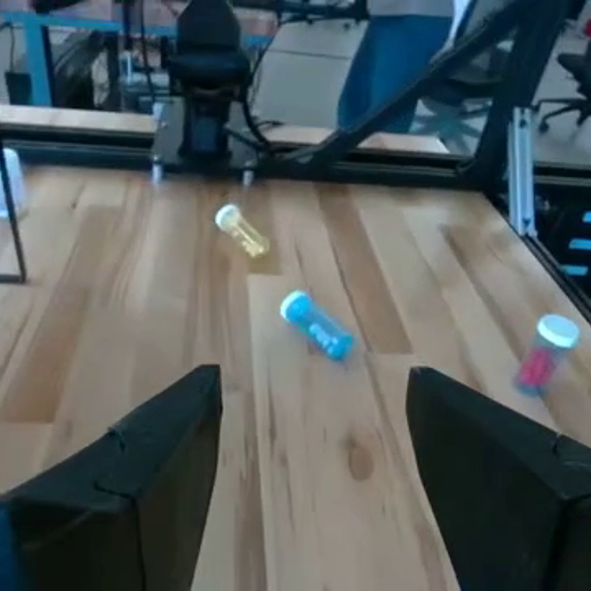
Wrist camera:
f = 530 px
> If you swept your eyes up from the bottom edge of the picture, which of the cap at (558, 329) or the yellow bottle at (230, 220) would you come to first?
the cap
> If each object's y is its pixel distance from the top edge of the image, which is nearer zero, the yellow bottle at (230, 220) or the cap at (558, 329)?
the yellow bottle
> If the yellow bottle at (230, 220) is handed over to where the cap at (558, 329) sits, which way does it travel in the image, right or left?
right
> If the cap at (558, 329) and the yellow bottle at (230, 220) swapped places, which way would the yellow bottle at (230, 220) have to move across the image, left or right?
right
